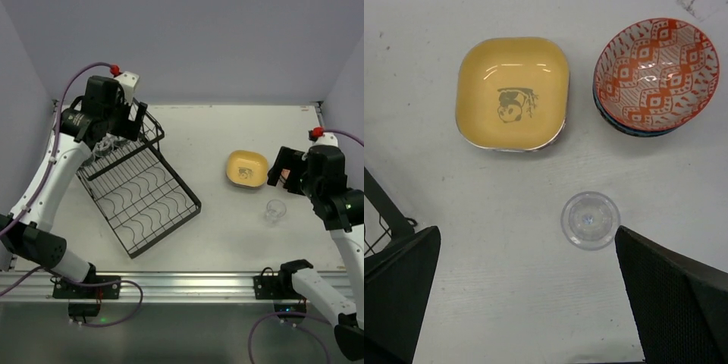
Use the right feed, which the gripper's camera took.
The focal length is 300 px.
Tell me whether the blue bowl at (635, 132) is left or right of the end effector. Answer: Right!
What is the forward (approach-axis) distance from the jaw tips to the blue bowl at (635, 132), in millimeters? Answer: Estimated 165mm.
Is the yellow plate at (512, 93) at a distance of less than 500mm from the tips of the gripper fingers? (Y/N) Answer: Y
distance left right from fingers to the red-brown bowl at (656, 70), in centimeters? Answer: 14.7cm right, approximately.
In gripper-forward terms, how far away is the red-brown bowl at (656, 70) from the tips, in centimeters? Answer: Still 23.6cm.
